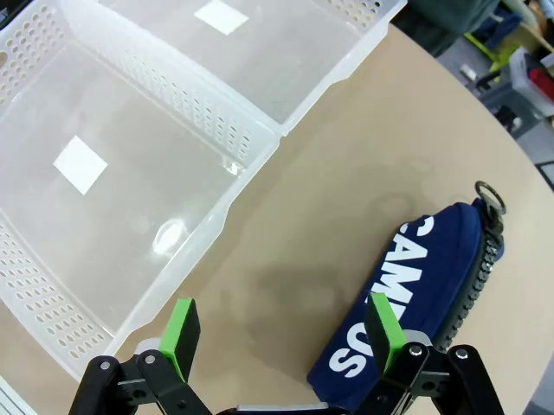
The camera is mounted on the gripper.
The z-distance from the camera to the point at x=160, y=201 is 25 cm.
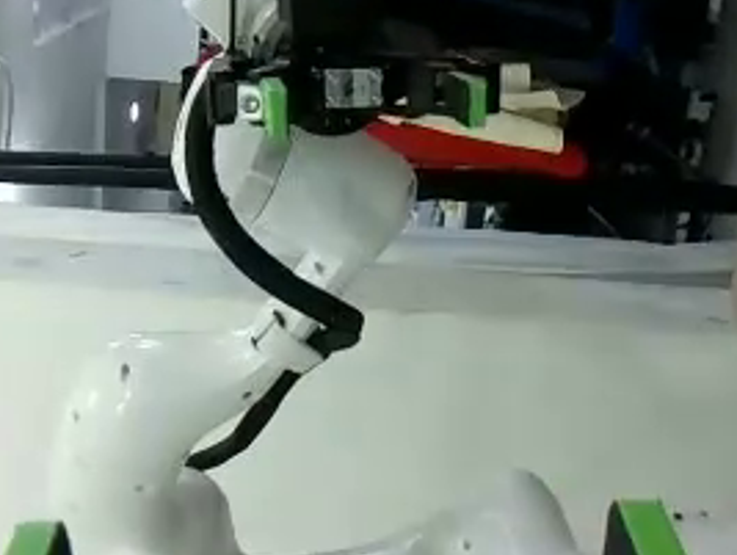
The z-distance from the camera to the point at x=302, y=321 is 70 cm.
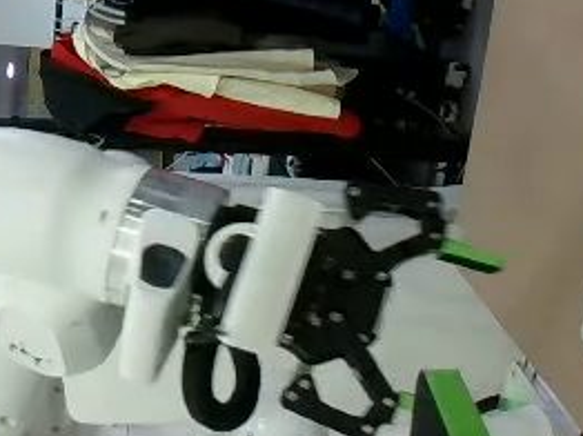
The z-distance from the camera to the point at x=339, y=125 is 213 cm.
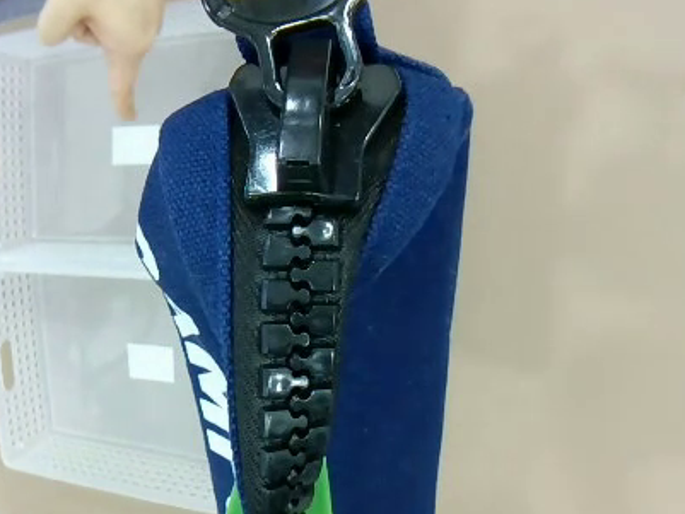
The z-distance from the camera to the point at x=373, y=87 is 12 cm.
